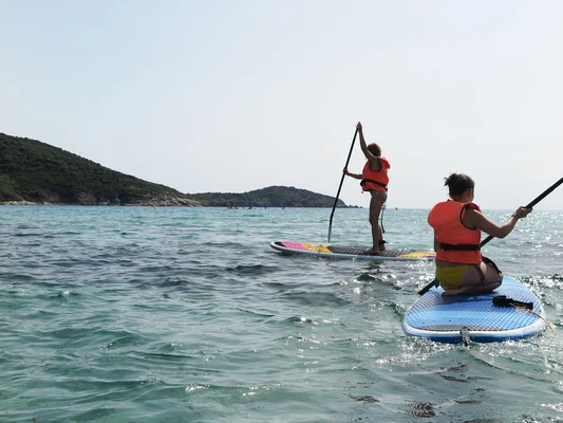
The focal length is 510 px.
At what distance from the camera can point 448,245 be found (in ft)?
21.6

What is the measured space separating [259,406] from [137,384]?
3.81 feet

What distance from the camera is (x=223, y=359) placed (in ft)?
16.9

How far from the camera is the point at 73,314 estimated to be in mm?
7048

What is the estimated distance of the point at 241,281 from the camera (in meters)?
10.1

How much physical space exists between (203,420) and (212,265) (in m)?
8.65

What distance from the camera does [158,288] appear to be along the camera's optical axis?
9.23m

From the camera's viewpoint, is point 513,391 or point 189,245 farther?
point 189,245

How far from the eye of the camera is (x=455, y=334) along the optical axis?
5486 mm

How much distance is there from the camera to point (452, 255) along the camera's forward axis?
6.59 metres

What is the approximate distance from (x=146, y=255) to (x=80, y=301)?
259 inches

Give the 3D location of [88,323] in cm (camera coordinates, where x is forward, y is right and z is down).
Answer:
(658, -249, 143)

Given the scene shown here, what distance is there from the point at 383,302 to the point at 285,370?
3555mm

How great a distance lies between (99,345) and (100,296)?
294 centimetres

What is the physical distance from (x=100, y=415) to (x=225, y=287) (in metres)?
5.66

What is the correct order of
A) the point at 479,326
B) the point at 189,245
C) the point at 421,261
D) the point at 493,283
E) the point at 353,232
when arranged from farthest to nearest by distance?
1. the point at 353,232
2. the point at 189,245
3. the point at 421,261
4. the point at 493,283
5. the point at 479,326

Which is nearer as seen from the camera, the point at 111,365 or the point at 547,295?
the point at 111,365

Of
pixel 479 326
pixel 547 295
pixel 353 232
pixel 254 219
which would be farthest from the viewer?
pixel 254 219

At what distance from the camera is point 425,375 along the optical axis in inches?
181

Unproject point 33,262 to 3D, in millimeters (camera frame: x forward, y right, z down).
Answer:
(12239, -5934, 1226)

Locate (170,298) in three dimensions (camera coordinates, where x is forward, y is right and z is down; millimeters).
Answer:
(8255, -1792, 1409)

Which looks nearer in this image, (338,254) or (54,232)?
(338,254)

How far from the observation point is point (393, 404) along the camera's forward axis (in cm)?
397
